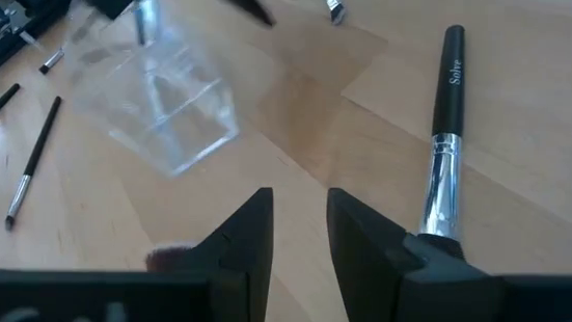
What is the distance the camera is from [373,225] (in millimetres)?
79

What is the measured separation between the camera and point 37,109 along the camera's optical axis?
364 mm

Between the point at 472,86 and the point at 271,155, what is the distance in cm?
11.2

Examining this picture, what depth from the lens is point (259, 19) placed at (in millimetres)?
230

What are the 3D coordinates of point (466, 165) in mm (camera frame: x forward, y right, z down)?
(153, 80, 2)

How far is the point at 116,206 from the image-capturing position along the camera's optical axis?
0.228m

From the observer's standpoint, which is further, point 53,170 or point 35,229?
point 53,170

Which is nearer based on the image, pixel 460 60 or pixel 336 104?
pixel 460 60

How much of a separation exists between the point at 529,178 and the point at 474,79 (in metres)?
0.059

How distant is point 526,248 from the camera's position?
5.08 inches

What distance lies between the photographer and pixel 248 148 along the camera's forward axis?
0.686 feet

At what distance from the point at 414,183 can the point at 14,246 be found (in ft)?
0.954

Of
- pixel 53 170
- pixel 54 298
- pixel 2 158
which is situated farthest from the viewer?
pixel 2 158

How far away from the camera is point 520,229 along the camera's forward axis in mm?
133

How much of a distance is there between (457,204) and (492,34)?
0.105 meters

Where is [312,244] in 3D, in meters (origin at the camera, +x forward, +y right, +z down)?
(0.161, 0.013, 0.039)

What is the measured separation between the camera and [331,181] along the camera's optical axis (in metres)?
0.175

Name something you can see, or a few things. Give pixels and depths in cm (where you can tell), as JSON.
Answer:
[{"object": "clear compartment tray", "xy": [170, 110]}, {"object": "silver-collared brush", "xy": [444, 136], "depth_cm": 15.3}]
